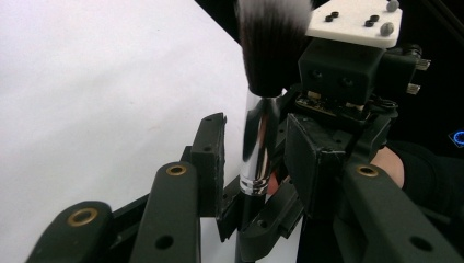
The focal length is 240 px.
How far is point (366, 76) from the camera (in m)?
0.14
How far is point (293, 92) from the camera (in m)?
0.18
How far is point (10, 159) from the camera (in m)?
0.15
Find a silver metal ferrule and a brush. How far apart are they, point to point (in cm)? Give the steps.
Silver metal ferrule: at (263, 112), depth ≈ 8.0 cm
Brush: at (273, 19), depth ≈ 5.8 cm
Gap across the image ≈ 2.1 cm
Depth gap = 8.0 − 5.8 = 2.2 cm
Distance = √(gap across the image² + depth gap²) = √(2.1² + 2.2²) = 3.0 cm
